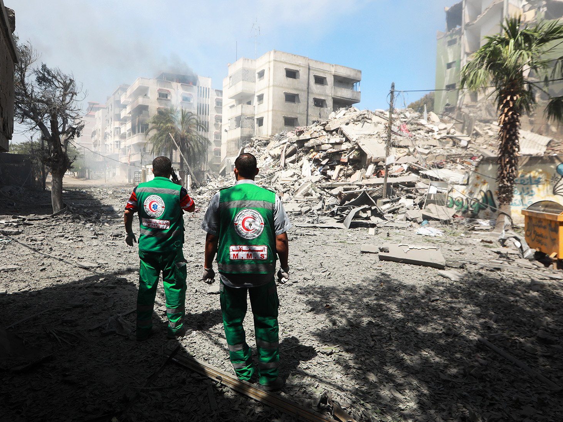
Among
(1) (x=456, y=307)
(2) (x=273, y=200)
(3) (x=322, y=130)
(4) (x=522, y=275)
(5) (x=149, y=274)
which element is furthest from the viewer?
(3) (x=322, y=130)

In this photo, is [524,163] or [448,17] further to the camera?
[448,17]

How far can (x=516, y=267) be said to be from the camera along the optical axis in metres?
6.76

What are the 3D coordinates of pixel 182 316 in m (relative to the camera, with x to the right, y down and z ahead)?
(-0.97, 1.02, 3.52)

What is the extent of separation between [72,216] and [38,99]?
428 cm

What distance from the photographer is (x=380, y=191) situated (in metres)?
15.9

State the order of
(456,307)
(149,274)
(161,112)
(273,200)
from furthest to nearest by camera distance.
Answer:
(161,112)
(456,307)
(149,274)
(273,200)

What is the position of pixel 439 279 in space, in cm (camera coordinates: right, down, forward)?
(253, 110, 600)

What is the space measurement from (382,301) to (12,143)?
51578 mm

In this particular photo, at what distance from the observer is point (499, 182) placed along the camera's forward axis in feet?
37.9

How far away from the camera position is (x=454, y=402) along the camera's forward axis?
2.70 meters

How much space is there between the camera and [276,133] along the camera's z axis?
35.5m

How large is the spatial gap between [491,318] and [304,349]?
237cm

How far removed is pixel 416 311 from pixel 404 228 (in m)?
8.01

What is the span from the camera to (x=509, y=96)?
10.7 metres

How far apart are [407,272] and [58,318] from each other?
5.26 m

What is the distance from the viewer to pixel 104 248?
26.8 feet

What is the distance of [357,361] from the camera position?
327cm

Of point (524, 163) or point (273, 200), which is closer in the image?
point (273, 200)

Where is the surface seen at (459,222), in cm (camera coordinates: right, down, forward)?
(609, 40, 1289)

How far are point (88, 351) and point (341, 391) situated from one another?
7.25ft

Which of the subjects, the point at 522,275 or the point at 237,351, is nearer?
the point at 237,351

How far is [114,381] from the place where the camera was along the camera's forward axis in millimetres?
2732
